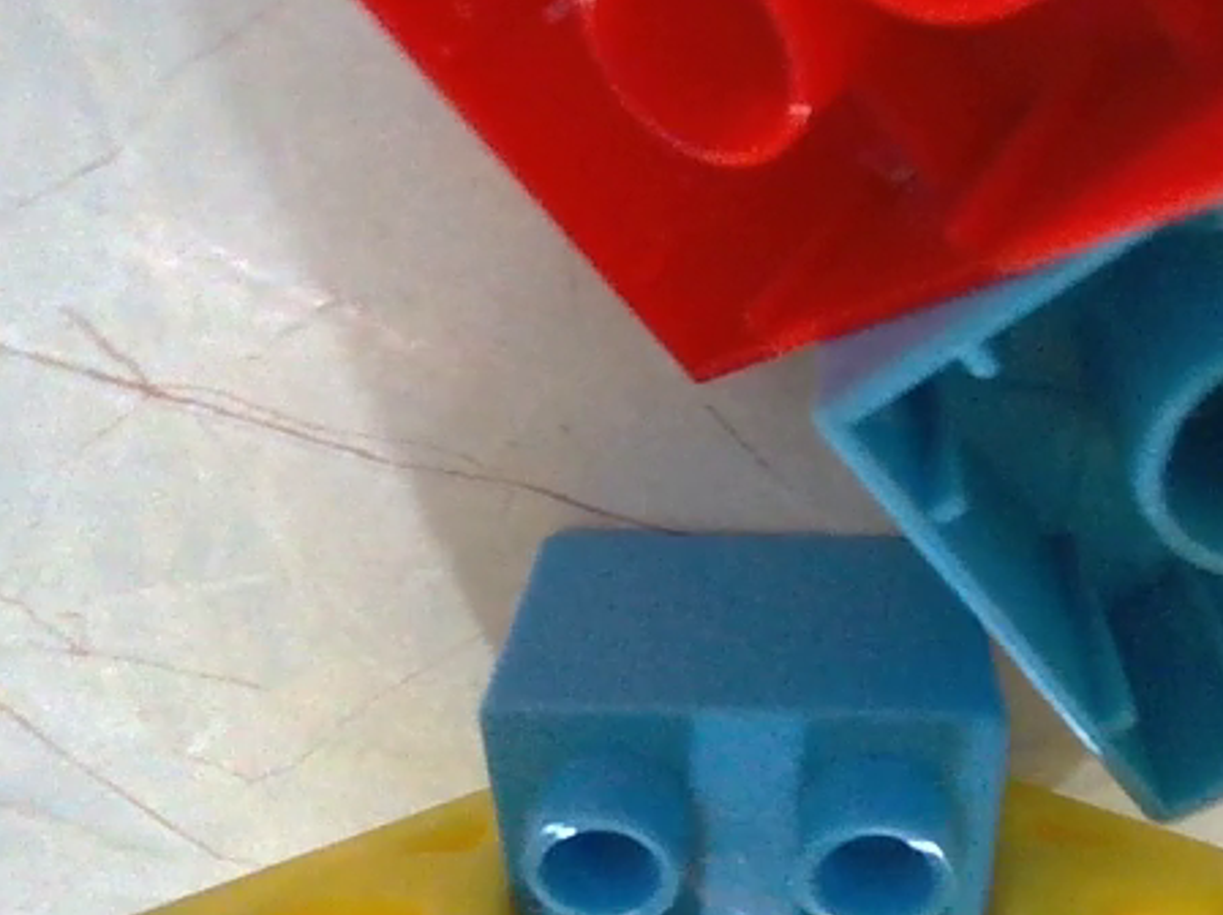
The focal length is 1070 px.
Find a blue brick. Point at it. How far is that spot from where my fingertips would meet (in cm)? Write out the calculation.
Where the fingertips would meet: pixel (753, 834), depth ≈ 9.3 cm
Blue brick: pixel (744, 733), depth ≈ 6.5 cm
Ahead = object depth - fingertip depth = 6.5 - 9.3 = -2.8 cm
Right of the fingertips ≈ -0.1 cm
Down from the fingertips ≈ -1.7 cm
Distance = sqrt(ahead^2 + right^2 + down^2) = sqrt((-2.8)^2 + (-0.1)^2 + (-1.7)^2) = 3.3 cm
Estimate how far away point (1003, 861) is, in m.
0.074
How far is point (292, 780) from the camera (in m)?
0.098
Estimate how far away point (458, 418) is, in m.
0.078
